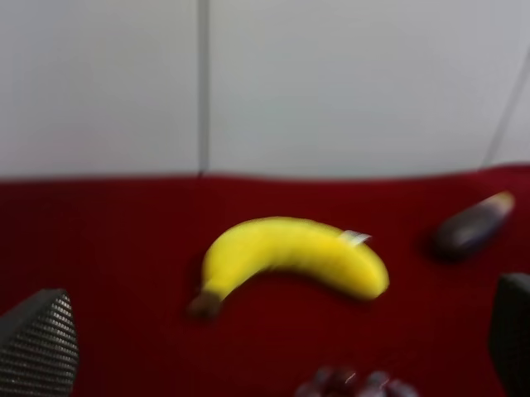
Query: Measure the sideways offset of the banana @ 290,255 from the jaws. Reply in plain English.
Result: Lining my fingers up with the banana @ 290,255 takes a sideways move of 22 millimeters to the right.
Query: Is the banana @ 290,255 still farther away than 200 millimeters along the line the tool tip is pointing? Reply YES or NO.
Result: YES.
